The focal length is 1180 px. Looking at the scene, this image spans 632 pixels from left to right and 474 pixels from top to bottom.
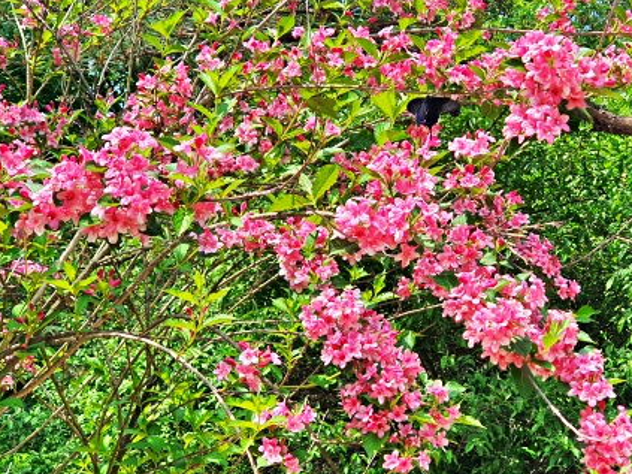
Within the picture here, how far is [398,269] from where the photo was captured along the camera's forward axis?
15.0 ft

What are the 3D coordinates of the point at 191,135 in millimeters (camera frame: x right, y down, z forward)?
(-226, -186, 2167)

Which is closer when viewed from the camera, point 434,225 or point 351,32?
point 434,225

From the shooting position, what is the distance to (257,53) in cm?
239

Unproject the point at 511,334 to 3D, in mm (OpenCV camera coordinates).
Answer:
(305, 151, 1828)

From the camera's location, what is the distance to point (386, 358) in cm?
210

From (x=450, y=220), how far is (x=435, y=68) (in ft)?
1.00

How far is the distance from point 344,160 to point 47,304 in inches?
26.3

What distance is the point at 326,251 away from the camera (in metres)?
2.27

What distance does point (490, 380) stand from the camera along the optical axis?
4326mm

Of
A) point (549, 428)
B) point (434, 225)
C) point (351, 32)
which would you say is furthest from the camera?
point (549, 428)

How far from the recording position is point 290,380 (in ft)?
15.8

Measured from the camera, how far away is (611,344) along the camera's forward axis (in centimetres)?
434

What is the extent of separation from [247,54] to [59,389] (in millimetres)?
899

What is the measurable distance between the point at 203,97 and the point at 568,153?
2718 millimetres

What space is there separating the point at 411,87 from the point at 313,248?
1.22 feet

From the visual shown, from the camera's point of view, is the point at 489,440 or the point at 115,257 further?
the point at 489,440

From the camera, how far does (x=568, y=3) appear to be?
8.68 feet

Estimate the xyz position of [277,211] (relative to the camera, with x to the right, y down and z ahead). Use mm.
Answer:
(-62, -41, 1904)

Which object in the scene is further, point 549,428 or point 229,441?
point 549,428

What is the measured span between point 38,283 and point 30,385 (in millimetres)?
447

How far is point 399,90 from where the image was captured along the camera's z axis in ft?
7.47

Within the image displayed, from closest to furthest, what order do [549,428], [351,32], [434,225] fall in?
1. [434,225]
2. [351,32]
3. [549,428]
